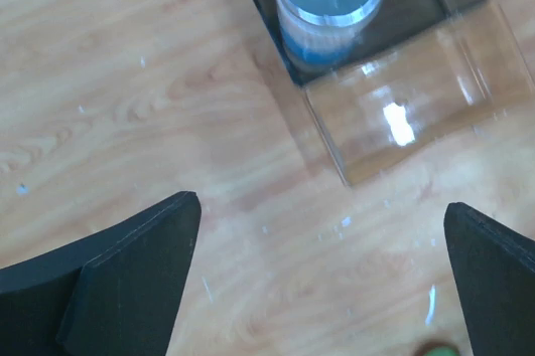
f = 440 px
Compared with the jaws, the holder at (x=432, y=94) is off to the right.
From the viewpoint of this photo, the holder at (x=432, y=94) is 38.1 centimeters away.
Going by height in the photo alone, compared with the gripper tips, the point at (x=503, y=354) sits lower.
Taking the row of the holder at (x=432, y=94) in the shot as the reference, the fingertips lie below it.
